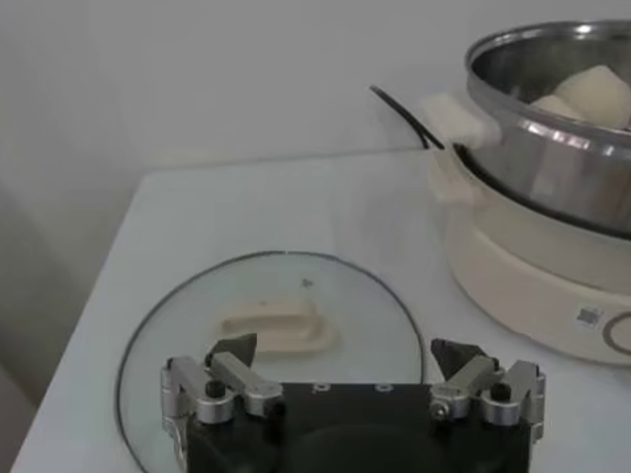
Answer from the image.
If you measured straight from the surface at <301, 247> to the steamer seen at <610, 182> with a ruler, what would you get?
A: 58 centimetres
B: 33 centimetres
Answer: B
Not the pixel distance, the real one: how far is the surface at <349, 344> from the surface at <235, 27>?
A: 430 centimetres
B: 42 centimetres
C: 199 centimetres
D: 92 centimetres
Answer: B
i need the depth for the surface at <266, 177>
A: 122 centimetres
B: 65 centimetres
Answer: B
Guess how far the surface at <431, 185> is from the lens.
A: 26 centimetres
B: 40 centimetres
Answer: B
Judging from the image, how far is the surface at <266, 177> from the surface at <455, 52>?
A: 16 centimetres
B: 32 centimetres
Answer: B
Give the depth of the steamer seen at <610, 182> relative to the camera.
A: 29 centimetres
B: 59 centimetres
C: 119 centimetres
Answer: A
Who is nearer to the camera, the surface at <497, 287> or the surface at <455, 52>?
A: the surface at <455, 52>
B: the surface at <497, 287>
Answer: B
